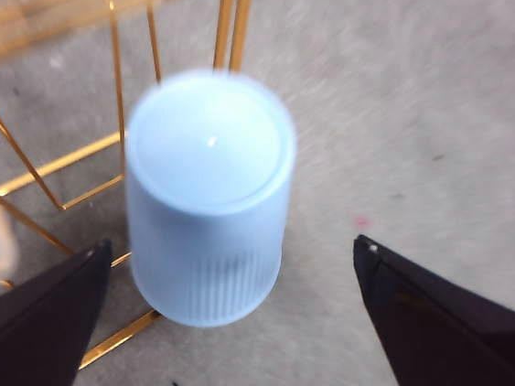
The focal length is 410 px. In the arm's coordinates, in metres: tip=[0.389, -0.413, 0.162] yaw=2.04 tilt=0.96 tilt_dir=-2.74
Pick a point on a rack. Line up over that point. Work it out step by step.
Rack: pixel (118, 2)
Spot straight below the gripper: (229, 271)
Error right in the image ≈ -0.045 m
Error up in the image ≈ 0.087 m
Image right, in the arm's axes = (cos(yaw), sin(yaw)) = (cos(2.04), sin(2.04)) = (-0.452, 0.892)
Image up, in the arm's axes = (-sin(yaw), cos(yaw)) = (-0.892, -0.452)
Move = error right × image right + error up × image up = -0.045 × (-0.452, 0.892) + 0.087 × (-0.892, -0.452) = (-0.057, -0.079) m
Target = tip + move = (0.389, -0.413) + (-0.057, -0.079) = (0.332, -0.492) m
Length of the move = √((-0.057)² + (-0.079)²) = 0.097 m
Lined up before the move (within 0.02 m)? 0.097 ≥ 0.02, so no
